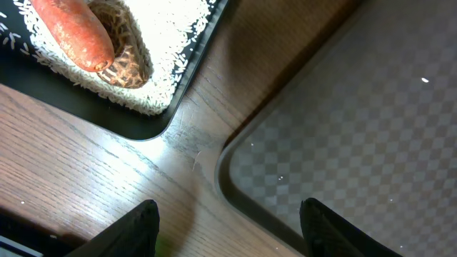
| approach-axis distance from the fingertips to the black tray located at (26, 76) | 10 cm |
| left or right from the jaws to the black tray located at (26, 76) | left |
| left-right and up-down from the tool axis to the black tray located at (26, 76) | left 15 cm, up 3 cm |
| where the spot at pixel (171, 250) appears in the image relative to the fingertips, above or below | below |
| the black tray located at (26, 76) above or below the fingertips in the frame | above |
